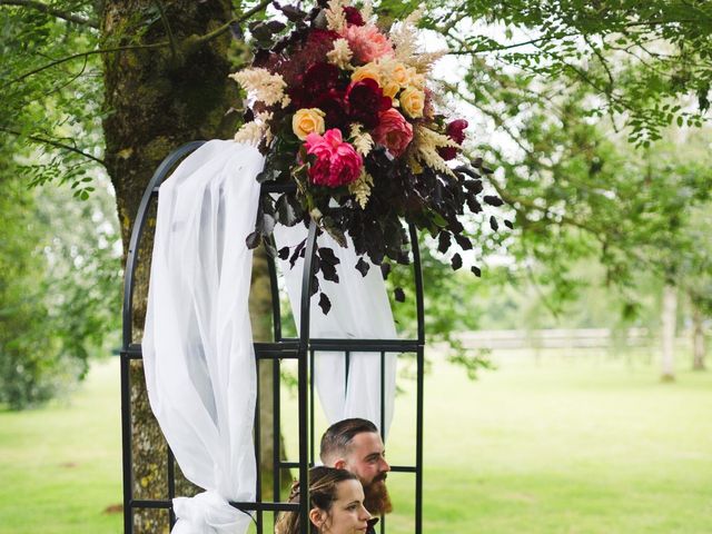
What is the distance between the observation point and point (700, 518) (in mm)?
8352

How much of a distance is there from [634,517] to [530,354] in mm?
24736

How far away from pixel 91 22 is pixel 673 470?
9.14 meters

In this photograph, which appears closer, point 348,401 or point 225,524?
point 225,524

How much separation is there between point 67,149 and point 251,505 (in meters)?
2.15

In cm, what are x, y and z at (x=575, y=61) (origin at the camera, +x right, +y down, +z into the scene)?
(128, -120, 536)

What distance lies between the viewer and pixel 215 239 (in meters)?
2.53

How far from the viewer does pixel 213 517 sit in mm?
2396

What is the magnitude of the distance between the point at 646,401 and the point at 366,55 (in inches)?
635

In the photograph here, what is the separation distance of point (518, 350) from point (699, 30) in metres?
31.8

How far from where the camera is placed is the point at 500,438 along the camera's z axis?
45.9 feet

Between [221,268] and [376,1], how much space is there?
2.00 metres

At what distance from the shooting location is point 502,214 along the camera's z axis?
6969 mm

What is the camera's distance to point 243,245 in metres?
2.45

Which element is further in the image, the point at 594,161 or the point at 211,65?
the point at 594,161

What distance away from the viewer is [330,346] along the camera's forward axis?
340cm

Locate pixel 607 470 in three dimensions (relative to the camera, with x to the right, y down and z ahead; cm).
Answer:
(307, 247, 1122)

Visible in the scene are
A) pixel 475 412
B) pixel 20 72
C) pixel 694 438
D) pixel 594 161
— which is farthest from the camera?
pixel 475 412

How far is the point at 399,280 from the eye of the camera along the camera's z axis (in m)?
6.61

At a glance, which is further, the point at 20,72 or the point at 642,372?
the point at 642,372

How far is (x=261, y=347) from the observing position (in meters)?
2.53

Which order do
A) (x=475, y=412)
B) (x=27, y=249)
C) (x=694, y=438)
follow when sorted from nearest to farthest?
(x=27, y=249), (x=694, y=438), (x=475, y=412)

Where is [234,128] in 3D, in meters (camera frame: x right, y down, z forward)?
(-0.53, -0.60, 3.99)
